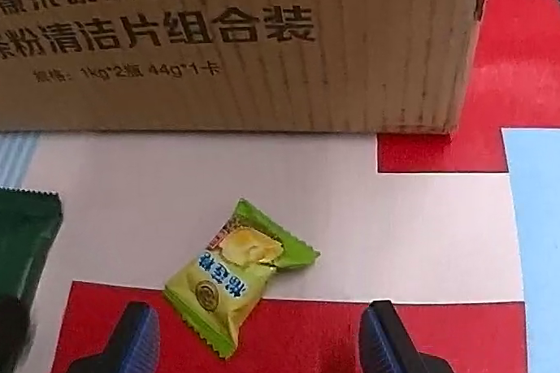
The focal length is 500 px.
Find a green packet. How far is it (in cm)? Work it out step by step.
Location: (217, 291)
Endpoints: (191, 327), (279, 227)
Apparent span = sqrt((279 - 191)**2 + (327 - 227)**2) = 133 px
True span ~ 4.2 cm
Depth = focal length * true span / apparent span = 500 * 4.2 / 133 = 15.8 cm
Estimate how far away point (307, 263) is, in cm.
15.1
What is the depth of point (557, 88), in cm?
17.6
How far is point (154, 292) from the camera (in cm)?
16.1
